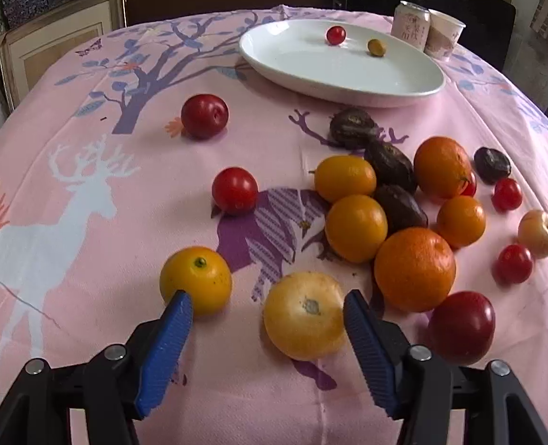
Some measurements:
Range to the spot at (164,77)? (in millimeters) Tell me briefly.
The spot at (164,77) lies at roughly 308 millimeters from the camera.

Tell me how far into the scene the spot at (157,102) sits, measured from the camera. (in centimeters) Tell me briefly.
The spot at (157,102) lies at roughly 27.2 centimeters from the camera.

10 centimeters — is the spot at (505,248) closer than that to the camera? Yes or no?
No

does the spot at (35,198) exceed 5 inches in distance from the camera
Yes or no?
Yes

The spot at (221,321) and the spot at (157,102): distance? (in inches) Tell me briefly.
Taking depth into account, the spot at (221,321) and the spot at (157,102) are 9.4 inches apart.

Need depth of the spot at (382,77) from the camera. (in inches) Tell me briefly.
From the viewpoint of this photo, the spot at (382,77) is 12.3 inches away.

